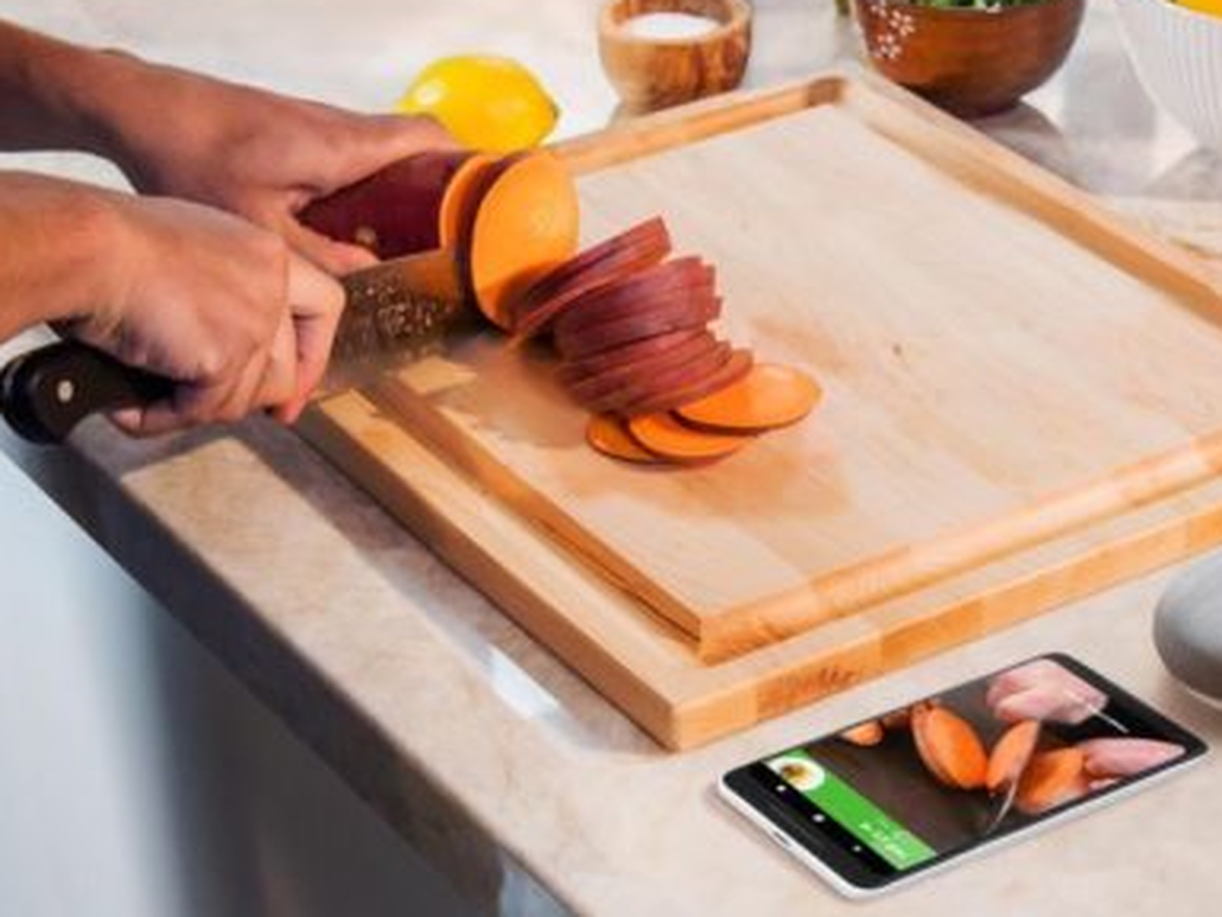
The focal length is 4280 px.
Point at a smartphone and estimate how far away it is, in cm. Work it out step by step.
Pixel: (959, 775)
Endpoints: (749, 819), (1188, 730)
Size in the image = sqrt((1188 - 749)**2 + (819 - 730)**2) = 448 px
Actual size ~ 17.3 cm
Distance = focal length * actual size / size in the image = 4280 * 17.3 / 448 = 165.3 cm
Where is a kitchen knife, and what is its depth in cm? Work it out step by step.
Pixel: (358, 348)
Endpoints: (1, 405), (472, 304)
Size in the image = sqrt((472 - 1)**2 + (405 - 304)**2) = 482 px
Actual size ~ 20.9 cm
Distance = focal length * actual size / size in the image = 4280 * 20.9 / 482 = 185.6 cm
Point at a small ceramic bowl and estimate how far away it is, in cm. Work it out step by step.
Pixel: (965, 42)
Endpoints: (860, 33), (1067, 52)
Size in the image = sqrt((1067 - 860)**2 + (52 - 33)**2) = 208 px
Actual size ~ 10.3 cm
Distance = focal length * actual size / size in the image = 4280 * 10.3 / 208 = 211.9 cm
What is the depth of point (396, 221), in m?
1.918
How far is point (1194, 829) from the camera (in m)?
1.630
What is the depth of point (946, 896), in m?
1.605
